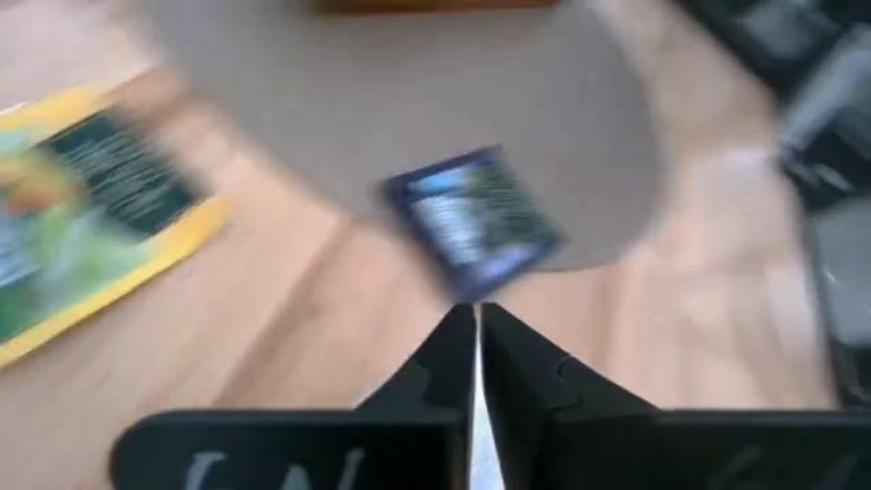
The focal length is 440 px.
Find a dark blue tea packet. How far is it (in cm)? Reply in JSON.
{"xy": [468, 217], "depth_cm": 20.0}
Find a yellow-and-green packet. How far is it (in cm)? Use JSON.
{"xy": [82, 217], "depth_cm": 12.8}
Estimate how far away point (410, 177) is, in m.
0.195
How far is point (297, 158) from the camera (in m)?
0.179
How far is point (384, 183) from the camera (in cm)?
19.0
